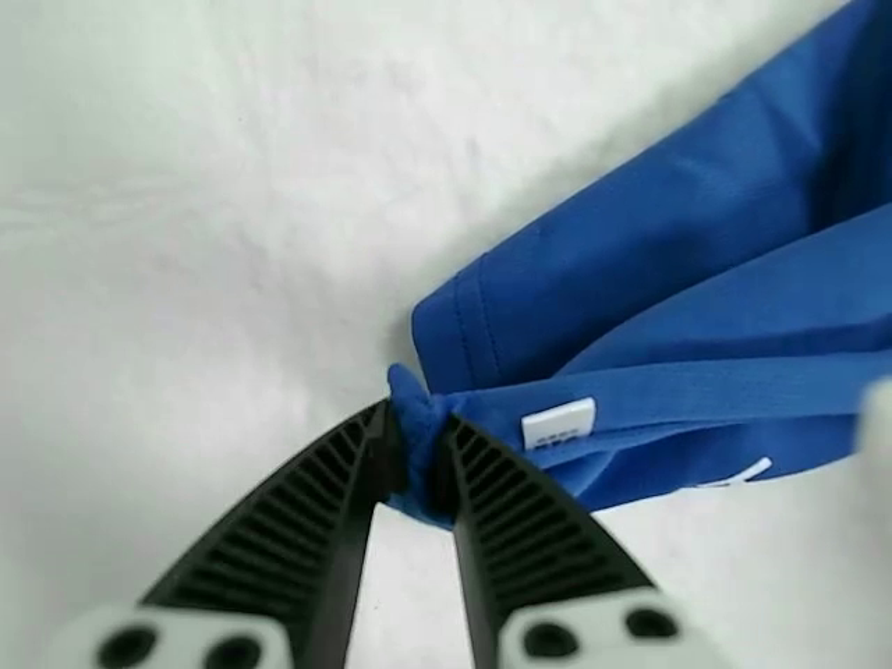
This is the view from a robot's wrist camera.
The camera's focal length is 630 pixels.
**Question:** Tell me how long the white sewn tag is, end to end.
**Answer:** 1.7 cm

